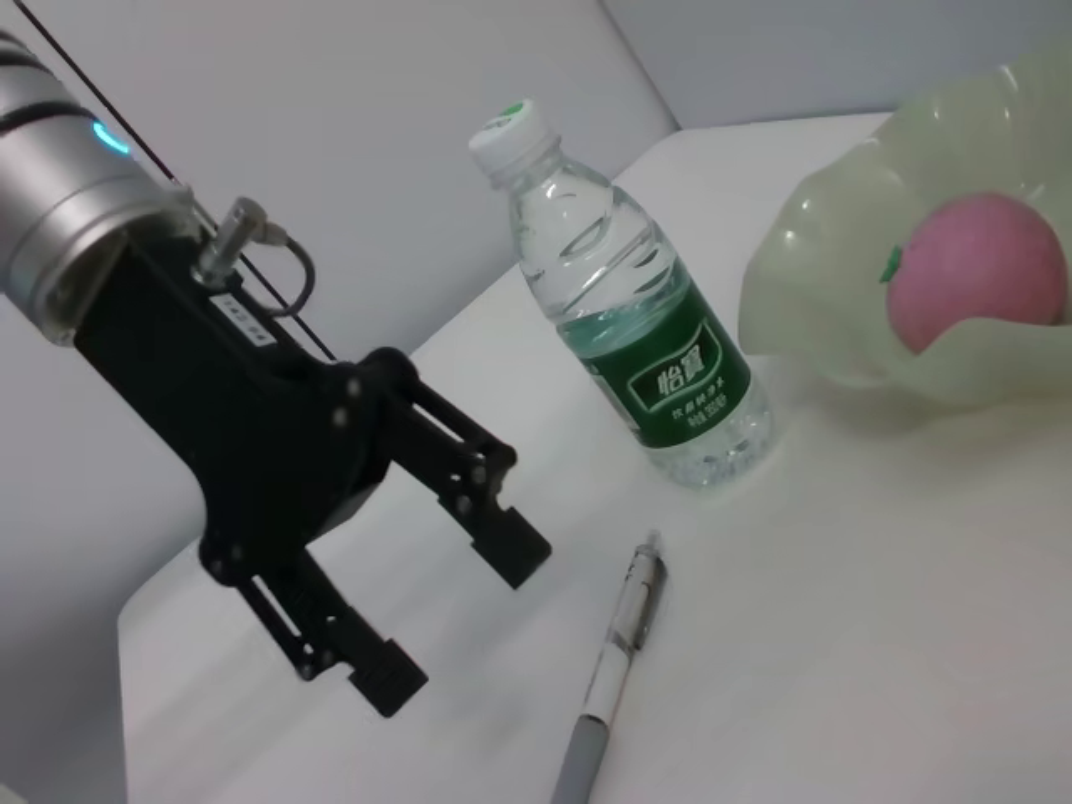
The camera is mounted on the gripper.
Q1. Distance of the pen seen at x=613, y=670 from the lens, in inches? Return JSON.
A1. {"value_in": 15.1}

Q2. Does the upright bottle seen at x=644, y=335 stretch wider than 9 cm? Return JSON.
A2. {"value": false}

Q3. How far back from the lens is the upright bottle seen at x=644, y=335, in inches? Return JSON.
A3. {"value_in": 15.9}

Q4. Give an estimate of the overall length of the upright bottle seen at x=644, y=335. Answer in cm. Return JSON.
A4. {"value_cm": 17.9}

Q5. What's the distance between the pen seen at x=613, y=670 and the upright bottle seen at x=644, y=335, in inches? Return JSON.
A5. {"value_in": 5.1}

